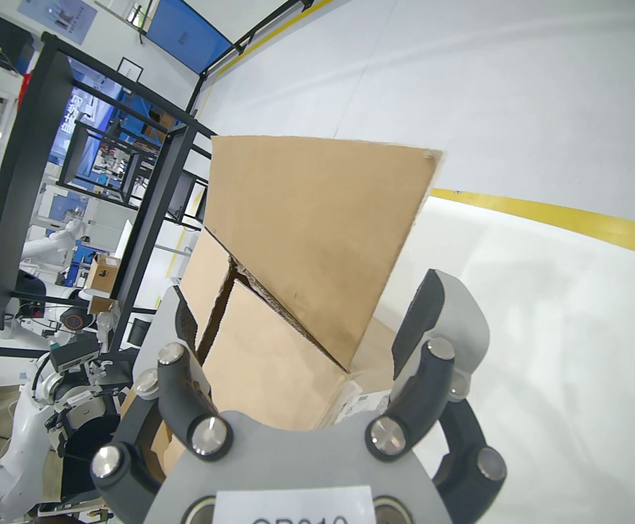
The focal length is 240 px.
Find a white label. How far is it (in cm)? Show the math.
Pixel: (334, 504)
Edges: (215, 504), (372, 504)
Size in pixels = 372 - 215 = 157 px
Actual size ≈ 3.1 cm
Depth = focal length * actual size / size in pixels = 240 * 3.1 / 157 = 4.7 cm
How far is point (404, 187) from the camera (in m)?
0.107
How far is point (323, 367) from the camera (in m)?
0.138
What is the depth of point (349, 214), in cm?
13.2
